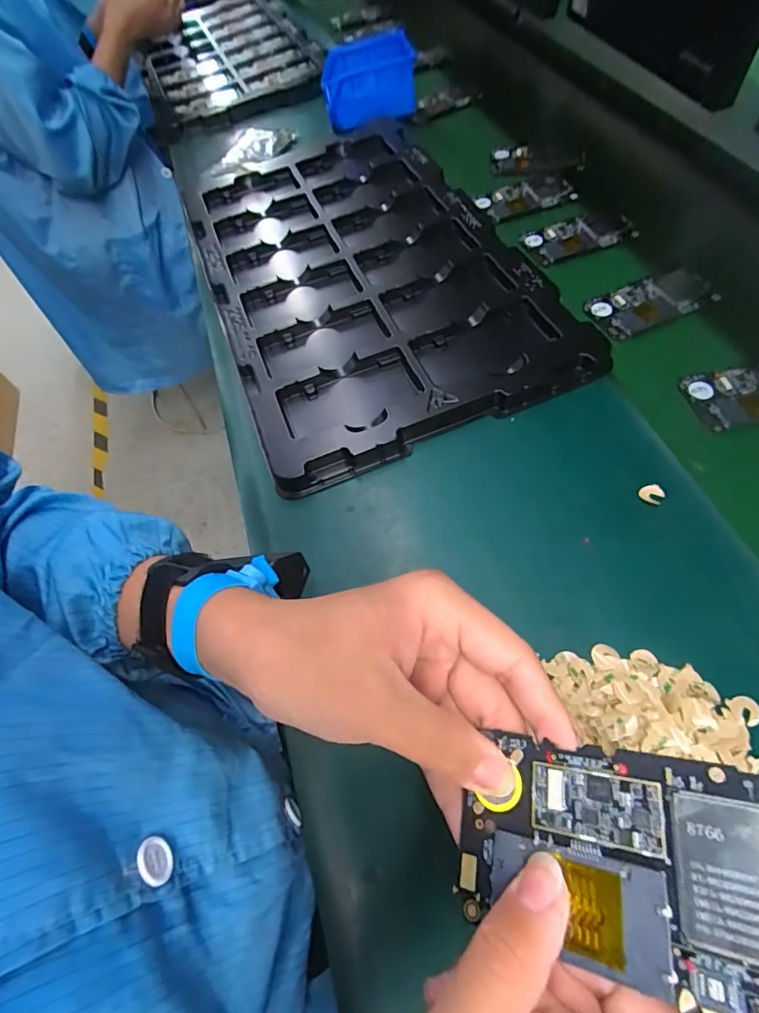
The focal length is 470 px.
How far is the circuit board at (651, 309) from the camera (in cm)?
49.4
